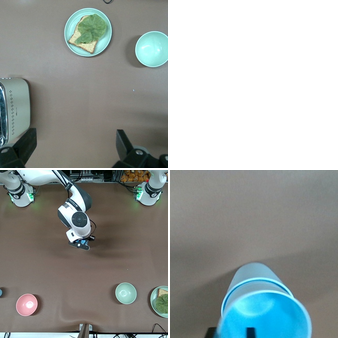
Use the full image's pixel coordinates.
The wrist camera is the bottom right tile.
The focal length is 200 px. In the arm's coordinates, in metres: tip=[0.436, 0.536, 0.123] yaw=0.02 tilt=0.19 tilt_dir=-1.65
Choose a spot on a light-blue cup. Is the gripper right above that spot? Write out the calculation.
Light-blue cup: pixel (264, 327)
Spot straight below the gripper: (237, 282)
Offset right in the picture ~ 0.032 m
Offset up in the picture ~ -0.030 m
Picture right, in the arm's axes = (cos(yaw), sin(yaw)) = (cos(0.02), sin(0.02)) = (1.000, 0.020)
Picture up, in the arm's axes = (-sin(yaw), cos(yaw)) = (-0.020, 1.000)
Move = offset right * picture right + offset up * picture up = 0.032 * (1.000, 0.020) + (-0.030) * (-0.020, 1.000) = (0.033, -0.029) m
Goal = tip + move = (0.436, 0.536) + (0.033, -0.029) = (0.469, 0.507) m
Length of the move = sqrt(0.033**2 + (-0.029)**2) = 0.044 m
Lined up (within 0.02 m)? 0.044 >= 0.02, so no
